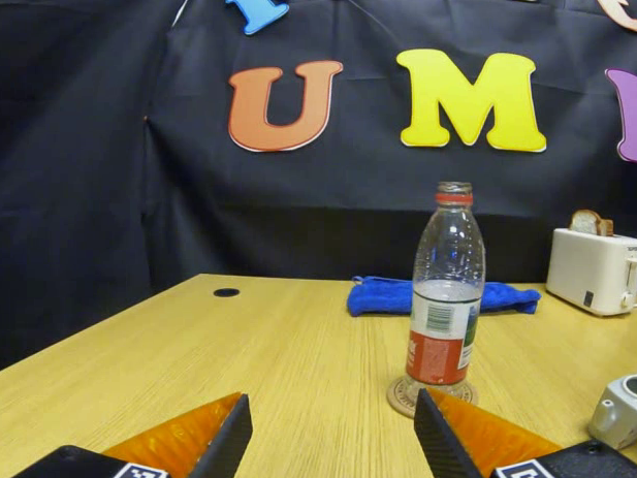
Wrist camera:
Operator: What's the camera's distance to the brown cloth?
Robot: not in the image
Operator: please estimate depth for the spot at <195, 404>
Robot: 0.239 m
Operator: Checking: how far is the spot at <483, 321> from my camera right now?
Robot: 0.434 m
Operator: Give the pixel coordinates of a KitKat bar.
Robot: can't see any KitKat bar
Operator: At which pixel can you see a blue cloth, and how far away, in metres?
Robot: <382, 296>, 0.523 m
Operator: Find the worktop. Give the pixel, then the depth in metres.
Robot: <258, 339>, 0.389 m
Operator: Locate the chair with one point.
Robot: not in frame
